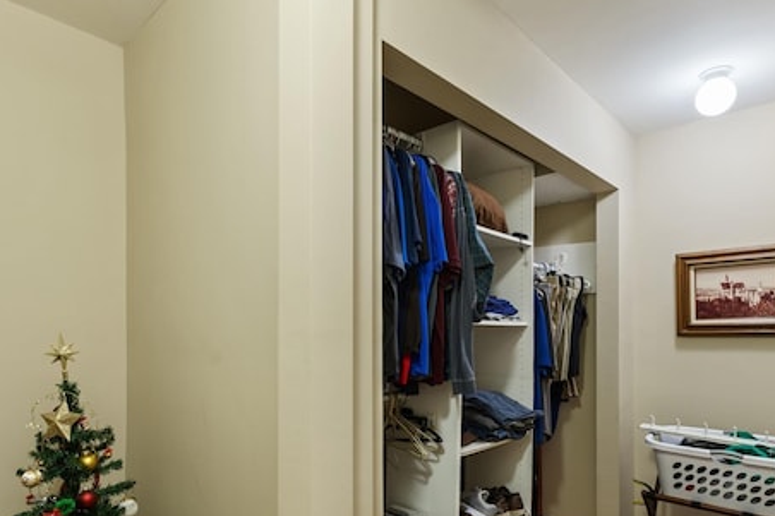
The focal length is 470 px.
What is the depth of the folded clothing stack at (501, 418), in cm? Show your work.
Endpoints: (462, 416), (540, 416)
Actual size ≈ 35.7 cm
Apparent size = 540 − 462 = 78 px
Distance = focal length × actual size ÷ apparent size = 470 × 35.7 ÷ 78 = 215.1 cm
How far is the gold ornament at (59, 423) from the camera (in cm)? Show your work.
Endpoints: (66, 401), (46, 436)
Actual size ≈ 11.3 cm
Apparent size = √((66 − 46)² + (436 − 401)²) = 40 px
Distance = focal length × actual size ÷ apparent size = 470 × 11.3 ÷ 40 = 132.8 cm
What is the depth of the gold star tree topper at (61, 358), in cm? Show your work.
Endpoints: (59, 334), (64, 380)
Actual size ≈ 13.7 cm
Apparent size = √((64 − 59)² + (380 − 334)²) = 46 px
Distance = focal length × actual size ÷ apparent size = 470 × 13.7 ÷ 46 = 140.0 cm
